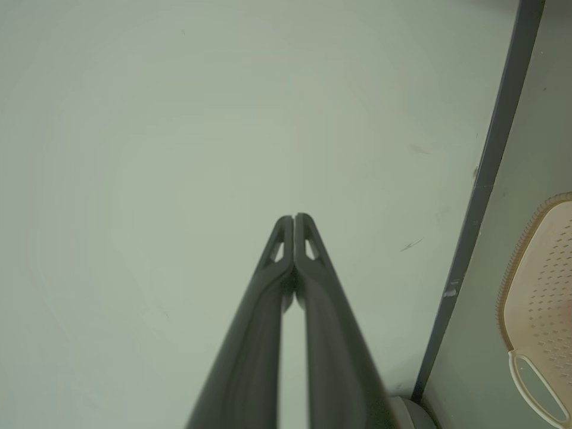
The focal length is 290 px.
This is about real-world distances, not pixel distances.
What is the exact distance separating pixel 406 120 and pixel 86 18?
554mm

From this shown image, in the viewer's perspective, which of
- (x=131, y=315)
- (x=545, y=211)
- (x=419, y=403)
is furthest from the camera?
(x=419, y=403)

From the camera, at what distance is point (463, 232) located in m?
0.735

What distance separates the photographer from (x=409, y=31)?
470mm

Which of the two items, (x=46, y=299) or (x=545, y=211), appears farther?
(x=46, y=299)

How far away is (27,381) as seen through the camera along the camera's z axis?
2.963 feet

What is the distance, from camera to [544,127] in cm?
50.5

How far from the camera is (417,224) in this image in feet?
2.320

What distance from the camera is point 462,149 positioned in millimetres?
605

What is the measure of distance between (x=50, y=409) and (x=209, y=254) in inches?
38.06

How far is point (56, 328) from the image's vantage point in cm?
77.2

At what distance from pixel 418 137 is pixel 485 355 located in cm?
59.7

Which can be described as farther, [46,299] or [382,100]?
[46,299]

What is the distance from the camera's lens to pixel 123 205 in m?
0.595

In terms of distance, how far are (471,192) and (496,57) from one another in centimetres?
28.4

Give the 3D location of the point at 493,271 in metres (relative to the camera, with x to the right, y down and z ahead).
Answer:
(0.487, 0.134, 0.690)

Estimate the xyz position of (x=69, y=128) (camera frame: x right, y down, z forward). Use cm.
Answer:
(-37.8, -15.1, 49.9)

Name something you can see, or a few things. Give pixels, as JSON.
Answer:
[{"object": "white side handle", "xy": [539, 387]}]
